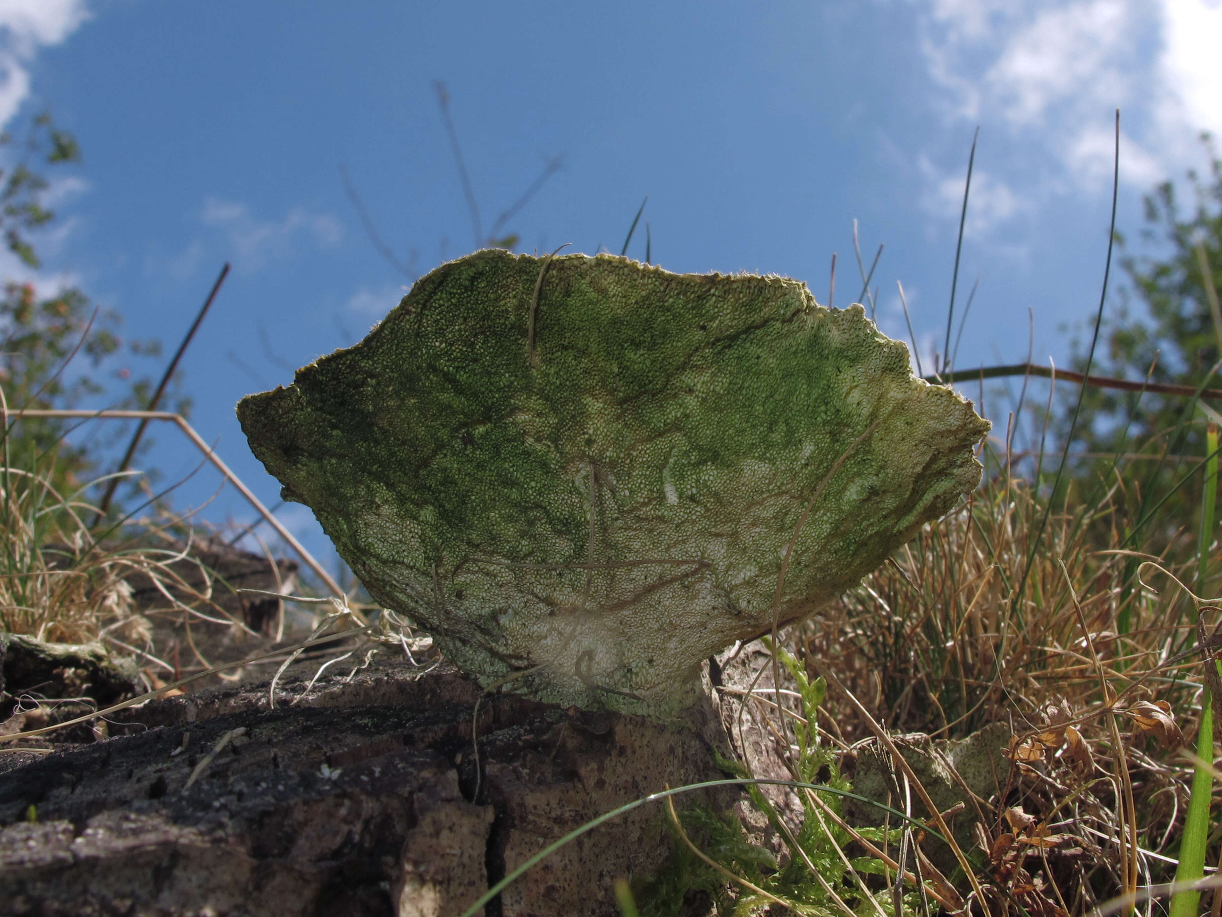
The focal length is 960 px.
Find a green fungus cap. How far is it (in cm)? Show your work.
Position in the image: (610, 465)
Endpoints: (268, 465), (976, 465)
Size in pixels = 976 − 268 = 708 px
Actual size ≈ 7.0 cm
Depth = focal length × actual size / size in pixels = 960 × 7.0 / 708 = 9.5 cm
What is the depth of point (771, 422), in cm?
9.0
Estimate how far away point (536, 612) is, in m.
0.102
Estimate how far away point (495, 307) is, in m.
0.086
